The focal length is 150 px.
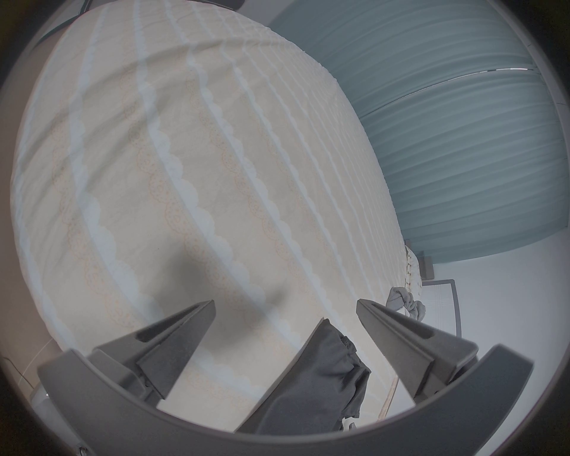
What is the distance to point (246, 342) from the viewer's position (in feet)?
0.418

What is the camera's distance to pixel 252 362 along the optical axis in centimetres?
12.5

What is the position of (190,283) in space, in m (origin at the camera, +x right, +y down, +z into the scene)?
(-0.075, 0.044, 0.109)

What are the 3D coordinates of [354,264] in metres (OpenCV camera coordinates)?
(0.153, 0.078, 0.316)

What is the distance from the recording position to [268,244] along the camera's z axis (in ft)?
0.559

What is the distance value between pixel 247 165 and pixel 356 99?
1.553 meters

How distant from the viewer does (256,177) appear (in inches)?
6.90

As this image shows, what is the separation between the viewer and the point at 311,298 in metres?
0.202

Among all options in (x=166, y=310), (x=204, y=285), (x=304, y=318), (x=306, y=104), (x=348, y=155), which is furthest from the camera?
(x=348, y=155)

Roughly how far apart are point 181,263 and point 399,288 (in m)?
0.728

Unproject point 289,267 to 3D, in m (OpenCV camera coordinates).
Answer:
(0.006, 0.047, 0.185)

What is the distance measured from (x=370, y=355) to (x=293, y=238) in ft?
1.497

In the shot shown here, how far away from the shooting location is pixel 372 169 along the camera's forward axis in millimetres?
705

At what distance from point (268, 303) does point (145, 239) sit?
0.129 metres

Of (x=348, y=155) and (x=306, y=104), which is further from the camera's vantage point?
(x=348, y=155)

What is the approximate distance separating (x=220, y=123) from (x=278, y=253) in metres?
0.169

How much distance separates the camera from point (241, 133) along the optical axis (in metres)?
0.170

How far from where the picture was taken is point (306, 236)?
0.217 m

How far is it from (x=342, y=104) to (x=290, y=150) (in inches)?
28.85

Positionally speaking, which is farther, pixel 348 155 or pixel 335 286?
pixel 348 155

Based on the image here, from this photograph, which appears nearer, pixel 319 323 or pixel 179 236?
pixel 179 236

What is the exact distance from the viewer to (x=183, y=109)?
120mm

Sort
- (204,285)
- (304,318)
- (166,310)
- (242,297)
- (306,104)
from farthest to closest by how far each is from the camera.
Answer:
(306,104) > (304,318) > (242,297) > (204,285) > (166,310)
